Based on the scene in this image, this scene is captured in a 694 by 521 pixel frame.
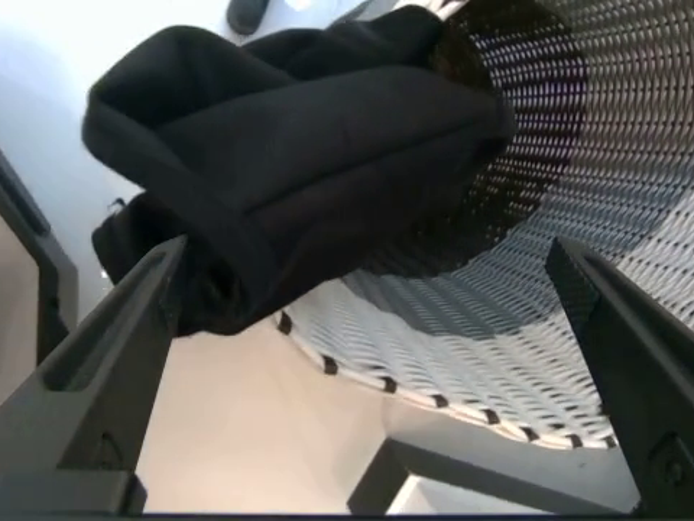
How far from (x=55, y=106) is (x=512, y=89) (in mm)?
527

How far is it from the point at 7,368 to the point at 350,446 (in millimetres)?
529

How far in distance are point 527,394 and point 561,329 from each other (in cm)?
11.3

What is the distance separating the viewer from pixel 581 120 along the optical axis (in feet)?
1.772

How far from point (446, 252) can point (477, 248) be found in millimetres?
37

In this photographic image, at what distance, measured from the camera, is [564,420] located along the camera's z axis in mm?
289

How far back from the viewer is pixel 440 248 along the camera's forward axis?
0.573 m

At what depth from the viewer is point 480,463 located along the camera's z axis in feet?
2.868

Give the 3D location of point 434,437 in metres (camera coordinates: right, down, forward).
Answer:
(0.154, 0.311, 0.823)

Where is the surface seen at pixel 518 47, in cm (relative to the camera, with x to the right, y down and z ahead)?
(19.6, -24.4, 53.5)

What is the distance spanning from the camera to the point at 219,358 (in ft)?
2.073

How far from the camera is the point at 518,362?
1.154ft

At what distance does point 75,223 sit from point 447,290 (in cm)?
42.2

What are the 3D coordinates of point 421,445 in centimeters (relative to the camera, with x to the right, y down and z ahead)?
(12.9, 32.0, 81.2)

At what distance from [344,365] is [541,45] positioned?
459mm

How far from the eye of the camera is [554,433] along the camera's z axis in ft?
0.900

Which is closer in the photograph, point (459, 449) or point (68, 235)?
point (68, 235)

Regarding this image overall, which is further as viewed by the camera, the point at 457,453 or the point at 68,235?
the point at 457,453

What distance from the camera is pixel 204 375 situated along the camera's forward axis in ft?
2.081

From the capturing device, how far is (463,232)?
591 mm

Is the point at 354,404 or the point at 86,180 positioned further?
the point at 354,404
